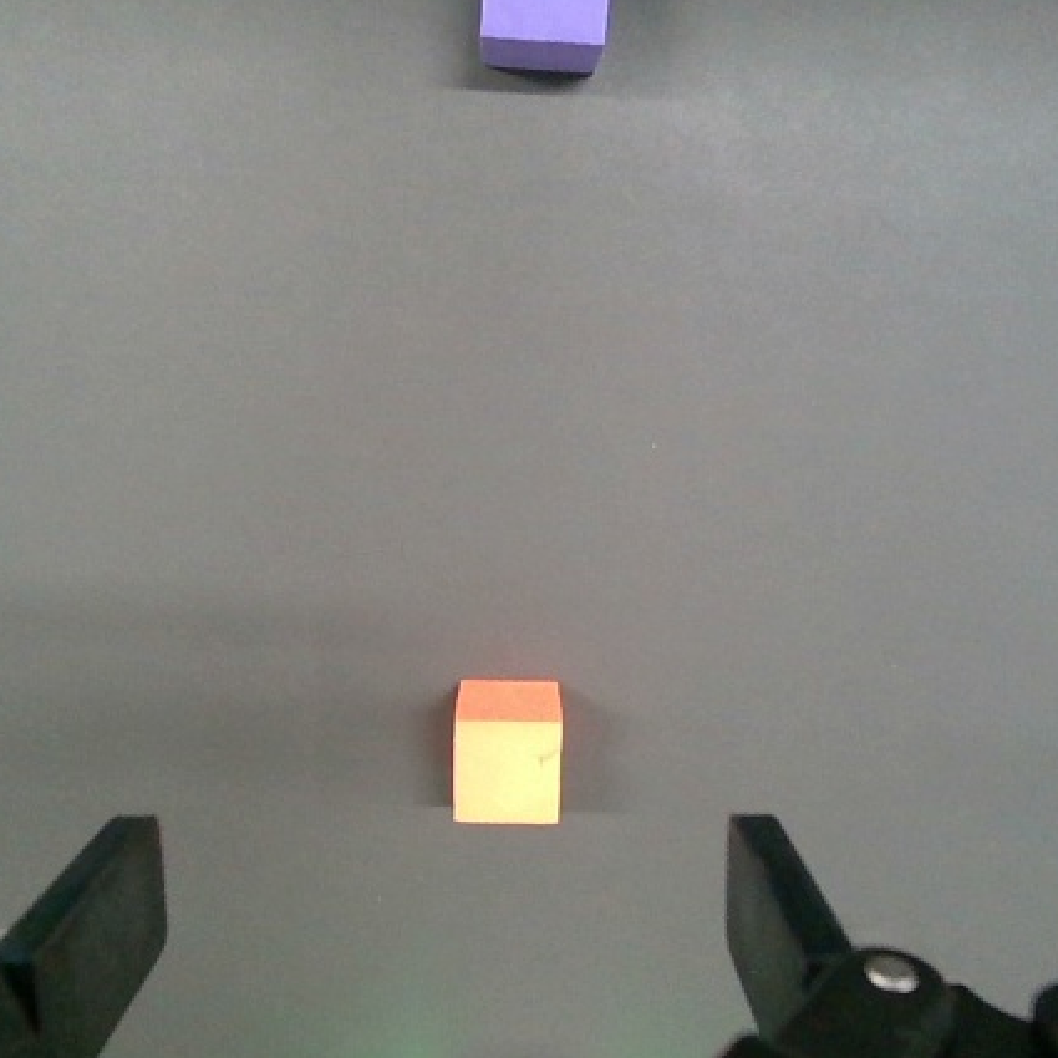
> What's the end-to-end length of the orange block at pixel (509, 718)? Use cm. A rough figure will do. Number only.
8
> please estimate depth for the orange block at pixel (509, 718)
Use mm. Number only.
541
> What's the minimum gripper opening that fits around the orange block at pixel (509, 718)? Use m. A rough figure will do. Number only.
0.06
